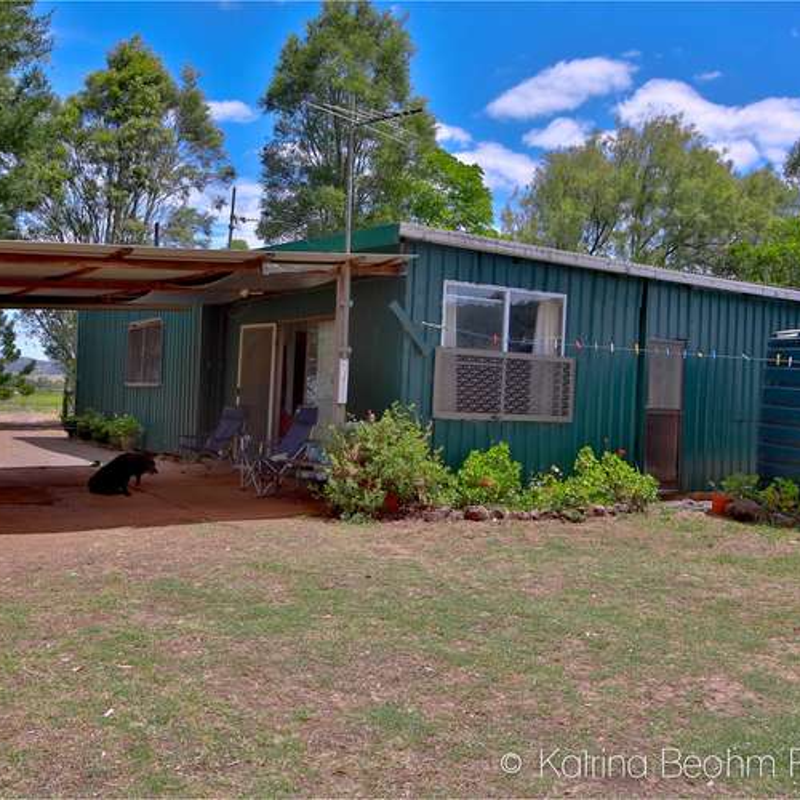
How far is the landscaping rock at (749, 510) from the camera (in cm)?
878.9
